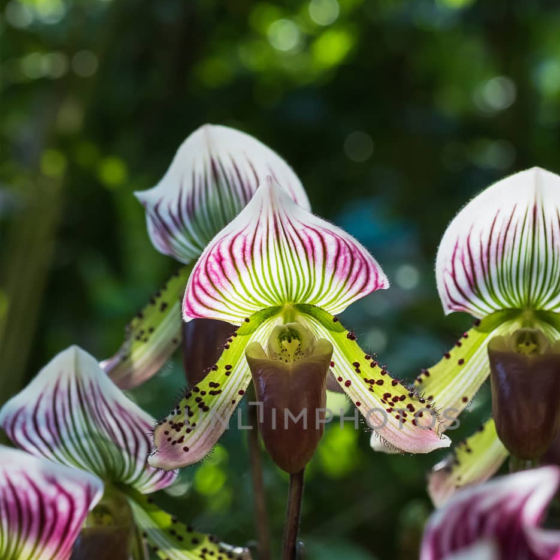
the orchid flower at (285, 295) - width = 9.9cm
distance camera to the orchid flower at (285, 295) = 47.5cm
